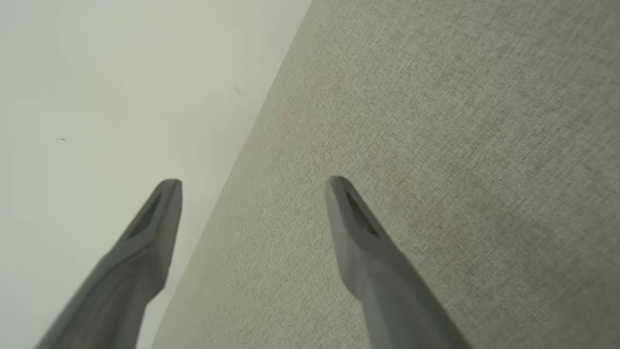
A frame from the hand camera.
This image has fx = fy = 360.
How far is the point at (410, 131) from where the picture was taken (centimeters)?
Roughly 20 cm from the viewpoint.

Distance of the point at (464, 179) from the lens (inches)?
6 in, roughly.

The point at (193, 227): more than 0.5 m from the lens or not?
yes

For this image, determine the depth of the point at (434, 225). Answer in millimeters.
Close to 171 mm.

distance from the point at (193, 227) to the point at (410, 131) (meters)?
About 0.65 m, straight-line.

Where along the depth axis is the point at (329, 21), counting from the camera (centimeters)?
I'd estimate 32 cm.

